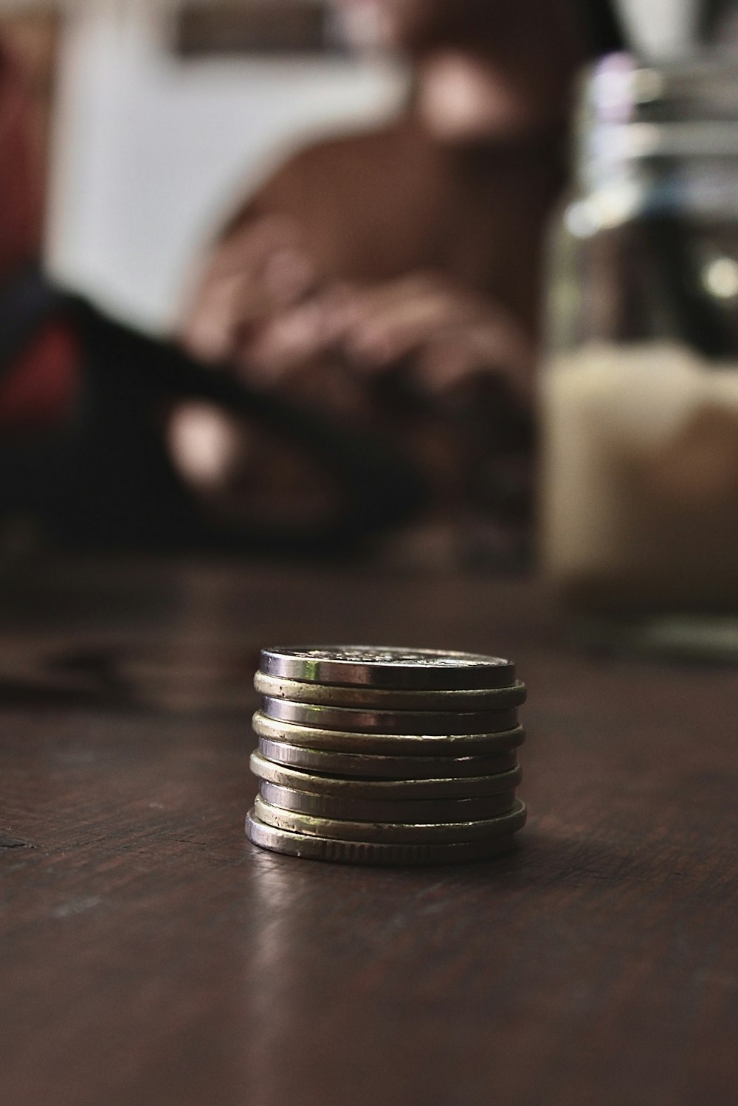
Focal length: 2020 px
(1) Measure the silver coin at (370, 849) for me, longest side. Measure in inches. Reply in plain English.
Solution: It's 0.9 inches long.
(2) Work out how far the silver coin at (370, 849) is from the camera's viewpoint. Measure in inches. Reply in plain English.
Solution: I'd estimate 7.4 inches.
